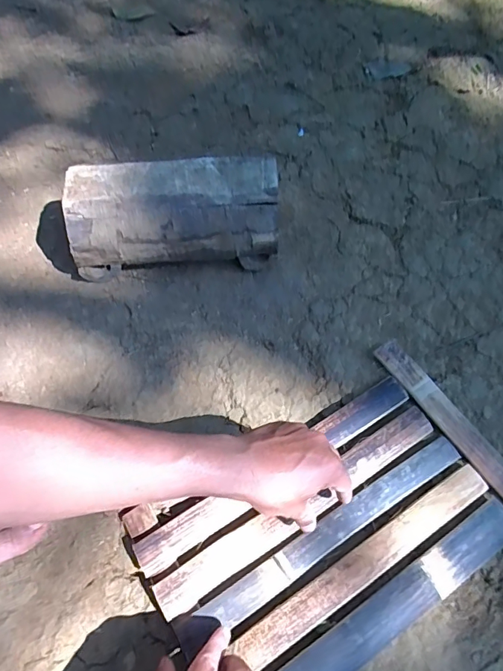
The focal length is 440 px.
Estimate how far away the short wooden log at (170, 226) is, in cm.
62.2
